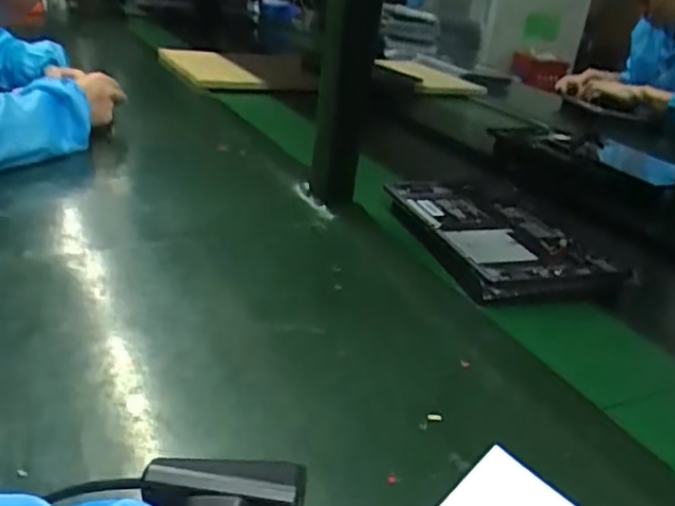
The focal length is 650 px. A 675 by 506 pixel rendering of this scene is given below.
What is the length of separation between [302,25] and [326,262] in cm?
229.1

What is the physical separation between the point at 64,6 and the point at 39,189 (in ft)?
4.136

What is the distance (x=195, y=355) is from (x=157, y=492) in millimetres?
205

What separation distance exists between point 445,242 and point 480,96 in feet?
3.447

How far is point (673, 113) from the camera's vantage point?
1.397 metres

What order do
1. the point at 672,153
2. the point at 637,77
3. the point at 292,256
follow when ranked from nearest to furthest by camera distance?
the point at 292,256 → the point at 672,153 → the point at 637,77

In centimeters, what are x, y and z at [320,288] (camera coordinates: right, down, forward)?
(-1.5, 3.2, 57.9)

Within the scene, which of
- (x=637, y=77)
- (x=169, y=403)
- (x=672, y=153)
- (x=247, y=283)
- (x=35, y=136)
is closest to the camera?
(x=169, y=403)

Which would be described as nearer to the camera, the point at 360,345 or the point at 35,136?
the point at 360,345

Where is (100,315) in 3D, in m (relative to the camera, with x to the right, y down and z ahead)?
(-0.187, 0.049, 0.512)

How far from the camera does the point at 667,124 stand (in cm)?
140.8

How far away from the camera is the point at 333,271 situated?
0.612 metres

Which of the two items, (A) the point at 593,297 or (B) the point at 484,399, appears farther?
(A) the point at 593,297

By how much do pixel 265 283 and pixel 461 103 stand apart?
1.138 m

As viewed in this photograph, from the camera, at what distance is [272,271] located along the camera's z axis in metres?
0.611

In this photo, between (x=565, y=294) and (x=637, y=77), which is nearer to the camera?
(x=565, y=294)

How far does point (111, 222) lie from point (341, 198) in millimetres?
260

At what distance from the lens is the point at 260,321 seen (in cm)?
51.5

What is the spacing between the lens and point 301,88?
1391mm

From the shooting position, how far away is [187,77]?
136.7cm

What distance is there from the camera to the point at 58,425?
0.404m

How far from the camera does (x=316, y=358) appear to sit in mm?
491

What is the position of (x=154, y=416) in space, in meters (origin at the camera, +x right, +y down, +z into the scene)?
(-0.119, 0.106, 0.420)
